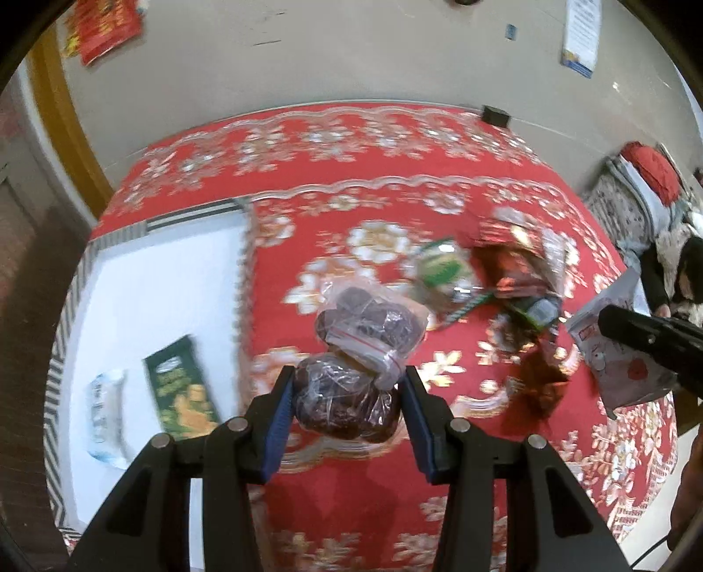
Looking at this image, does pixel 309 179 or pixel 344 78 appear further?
pixel 344 78

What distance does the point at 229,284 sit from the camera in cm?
21.9

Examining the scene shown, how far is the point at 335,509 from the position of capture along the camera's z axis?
0.140 meters

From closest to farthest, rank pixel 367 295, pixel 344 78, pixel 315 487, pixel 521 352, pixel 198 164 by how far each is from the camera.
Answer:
1. pixel 367 295
2. pixel 315 487
3. pixel 521 352
4. pixel 198 164
5. pixel 344 78

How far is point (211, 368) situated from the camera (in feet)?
0.598

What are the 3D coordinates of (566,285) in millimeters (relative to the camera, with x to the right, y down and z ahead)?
(252, -20, 236)

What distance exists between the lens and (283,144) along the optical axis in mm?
348

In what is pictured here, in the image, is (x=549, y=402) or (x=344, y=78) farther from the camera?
(x=344, y=78)

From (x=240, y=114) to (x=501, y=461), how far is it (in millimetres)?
633

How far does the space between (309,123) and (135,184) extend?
318mm

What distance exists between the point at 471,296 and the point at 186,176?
399 millimetres

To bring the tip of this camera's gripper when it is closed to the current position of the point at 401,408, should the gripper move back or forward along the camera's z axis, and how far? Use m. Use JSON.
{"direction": "back", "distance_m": 0.021}

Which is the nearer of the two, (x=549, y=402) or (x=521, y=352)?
(x=549, y=402)

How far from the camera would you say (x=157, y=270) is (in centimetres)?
22.6

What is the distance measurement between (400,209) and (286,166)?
16.2 centimetres

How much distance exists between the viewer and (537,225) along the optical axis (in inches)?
11.11

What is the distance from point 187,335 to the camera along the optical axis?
0.595ft

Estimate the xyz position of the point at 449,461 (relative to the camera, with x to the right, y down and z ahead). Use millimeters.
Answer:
(29, 46, 65)

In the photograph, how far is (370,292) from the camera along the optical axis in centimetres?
12.3

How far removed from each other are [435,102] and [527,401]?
649 millimetres

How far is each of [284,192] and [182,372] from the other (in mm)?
217

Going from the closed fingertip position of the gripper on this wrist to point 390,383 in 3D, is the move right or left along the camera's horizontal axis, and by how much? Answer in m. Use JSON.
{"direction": "right", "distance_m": 0.018}

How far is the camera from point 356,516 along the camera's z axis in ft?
0.451

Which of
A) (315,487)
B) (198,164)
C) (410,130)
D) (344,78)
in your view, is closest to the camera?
(315,487)

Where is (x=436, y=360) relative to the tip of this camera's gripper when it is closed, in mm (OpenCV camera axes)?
(67, 9, 64)

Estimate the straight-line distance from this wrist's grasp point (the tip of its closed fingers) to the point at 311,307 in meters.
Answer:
0.093

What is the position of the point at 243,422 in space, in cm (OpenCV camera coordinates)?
(-3.4, 3.8, 7.6)
